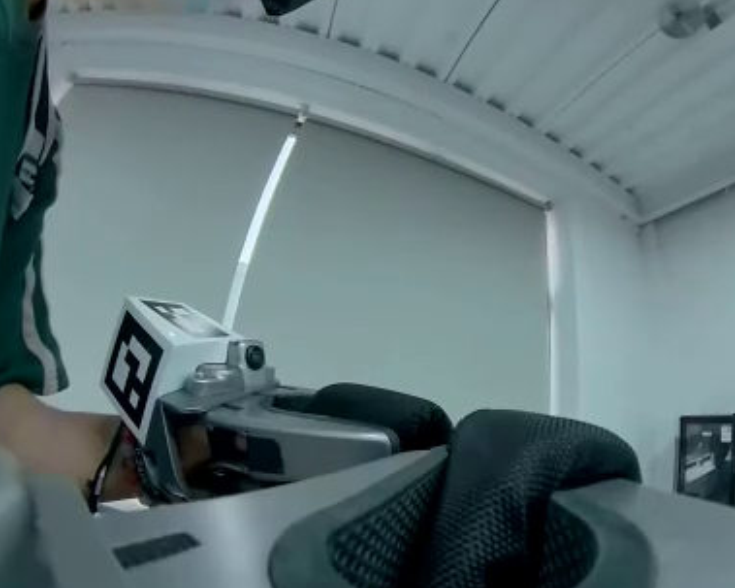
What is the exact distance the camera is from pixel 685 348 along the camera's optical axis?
149.0cm

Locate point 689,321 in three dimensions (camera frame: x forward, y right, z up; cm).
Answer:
(149.9, 267.0, -22.5)

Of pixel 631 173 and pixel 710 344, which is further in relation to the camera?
pixel 631 173

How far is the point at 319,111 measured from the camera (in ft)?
6.01

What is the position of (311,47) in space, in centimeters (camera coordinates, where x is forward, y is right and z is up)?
(160.5, -45.2, 151.1)

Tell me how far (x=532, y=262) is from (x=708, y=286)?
5.451ft

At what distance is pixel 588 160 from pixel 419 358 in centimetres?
223.7

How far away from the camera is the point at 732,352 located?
3.533 feet

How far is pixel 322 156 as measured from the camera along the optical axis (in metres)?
1.82

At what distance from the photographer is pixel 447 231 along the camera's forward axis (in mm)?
1864

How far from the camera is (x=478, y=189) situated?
6.658ft

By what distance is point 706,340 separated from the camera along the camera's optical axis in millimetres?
1309

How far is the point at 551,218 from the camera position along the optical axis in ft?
6.87

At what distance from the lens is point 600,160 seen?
1877 millimetres

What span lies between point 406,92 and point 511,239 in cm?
126.6

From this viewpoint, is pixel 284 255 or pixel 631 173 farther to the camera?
pixel 631 173

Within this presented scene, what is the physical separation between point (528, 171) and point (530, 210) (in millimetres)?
333

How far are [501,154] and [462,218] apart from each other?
0.60m

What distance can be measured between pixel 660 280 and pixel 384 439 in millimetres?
3189

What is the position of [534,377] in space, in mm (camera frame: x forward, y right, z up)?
(1722, 1105, -583)
